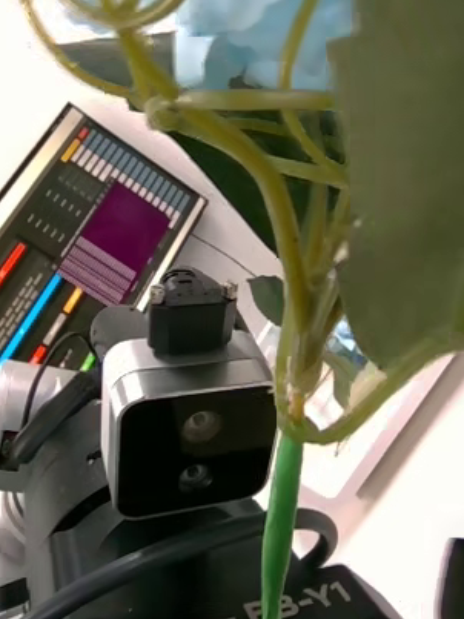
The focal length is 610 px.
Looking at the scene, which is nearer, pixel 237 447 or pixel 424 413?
pixel 237 447

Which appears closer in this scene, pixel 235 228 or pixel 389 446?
pixel 389 446

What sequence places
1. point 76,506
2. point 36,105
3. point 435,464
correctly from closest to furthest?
point 76,506, point 435,464, point 36,105

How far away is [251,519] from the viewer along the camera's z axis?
0.173 meters

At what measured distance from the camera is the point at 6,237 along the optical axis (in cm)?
199.0

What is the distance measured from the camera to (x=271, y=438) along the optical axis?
6.24 inches

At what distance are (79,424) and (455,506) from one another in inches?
17.91

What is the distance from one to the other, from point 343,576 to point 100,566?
7.0 centimetres

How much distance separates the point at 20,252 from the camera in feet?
6.546

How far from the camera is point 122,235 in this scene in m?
2.154

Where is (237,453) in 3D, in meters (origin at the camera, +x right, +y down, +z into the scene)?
(0.001, 0.036, 0.157)

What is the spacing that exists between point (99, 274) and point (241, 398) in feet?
6.542

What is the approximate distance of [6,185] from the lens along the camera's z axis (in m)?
2.099

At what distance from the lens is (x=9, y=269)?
1.966 metres

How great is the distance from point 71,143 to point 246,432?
2204 mm

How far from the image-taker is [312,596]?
17.3cm

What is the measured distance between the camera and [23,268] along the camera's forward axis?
198.5 cm

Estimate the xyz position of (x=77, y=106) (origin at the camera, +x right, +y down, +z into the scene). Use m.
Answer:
(-0.598, -0.787, 2.257)

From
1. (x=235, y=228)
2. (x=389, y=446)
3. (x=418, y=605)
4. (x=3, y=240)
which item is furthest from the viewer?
(x=235, y=228)

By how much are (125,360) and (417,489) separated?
575 mm

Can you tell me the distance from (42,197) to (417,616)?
184.5cm

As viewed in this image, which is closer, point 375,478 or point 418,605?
point 418,605

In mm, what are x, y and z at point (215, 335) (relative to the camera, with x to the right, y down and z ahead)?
(-4, 6, 151)
